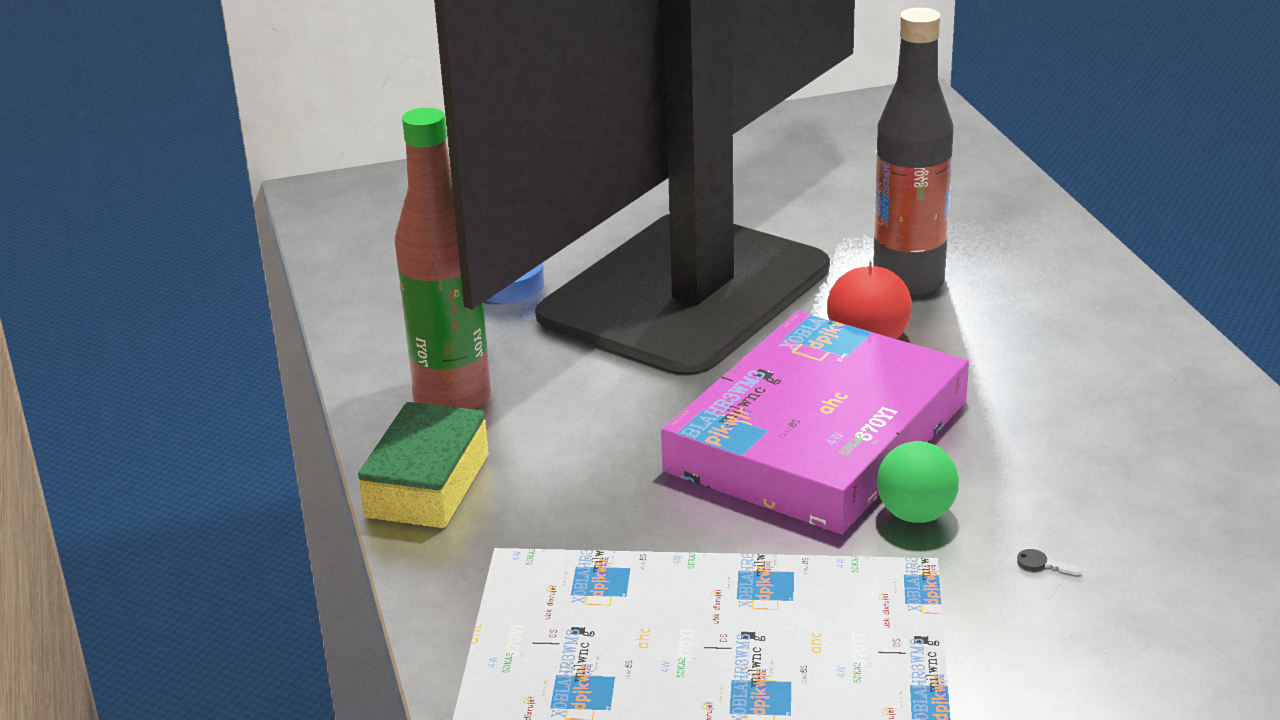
[INFO] estimated depth of the key at pixel [1041, 562]: 124cm
[INFO] range to the surface at [649, 573]: 125cm
[INFO] estimated depth of the ball at pixel [918, 482]: 126cm
[INFO] estimated depth of the bottle at pixel [914, 162]: 149cm
[INFO] the surface at [1126, 311] to the surface at [1195, 633] depth separation: 34cm
[INFO] nearer of the surface at [70, 596] and the surface at [655, 147]: the surface at [655, 147]
[INFO] the surface at [379, 111] camera depth: 178cm
